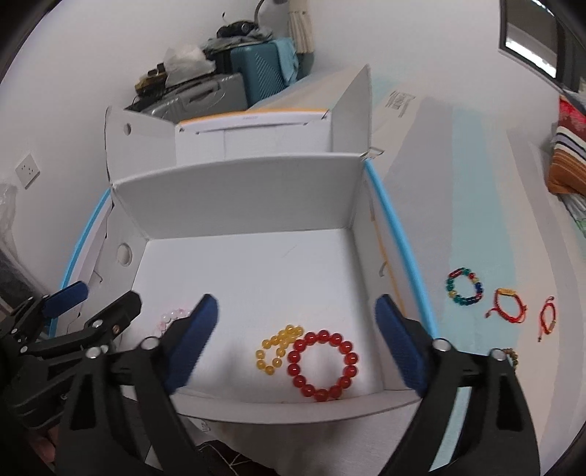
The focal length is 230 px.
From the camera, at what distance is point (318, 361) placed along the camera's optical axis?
20.5 cm

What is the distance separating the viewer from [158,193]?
0.244 m

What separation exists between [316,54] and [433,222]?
114.9cm

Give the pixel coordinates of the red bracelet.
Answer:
[322, 366]

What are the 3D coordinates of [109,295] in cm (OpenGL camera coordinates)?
(-24.3, -7.3, -20.8)

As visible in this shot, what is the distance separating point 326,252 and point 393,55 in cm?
109.5

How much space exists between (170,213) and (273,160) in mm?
162

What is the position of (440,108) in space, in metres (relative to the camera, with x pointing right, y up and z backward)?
(0.609, 0.558, -0.706)

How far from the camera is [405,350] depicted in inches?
2.92

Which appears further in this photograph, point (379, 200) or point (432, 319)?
point (379, 200)

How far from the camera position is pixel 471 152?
1.680 feet

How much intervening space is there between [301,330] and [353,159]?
7.52 inches

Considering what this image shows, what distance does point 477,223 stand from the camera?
12.78 inches

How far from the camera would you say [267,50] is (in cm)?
71.8

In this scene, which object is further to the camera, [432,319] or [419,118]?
[419,118]

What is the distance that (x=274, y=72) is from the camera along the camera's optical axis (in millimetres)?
816

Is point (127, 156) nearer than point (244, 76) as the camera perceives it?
Yes

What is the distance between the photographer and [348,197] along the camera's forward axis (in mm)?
271
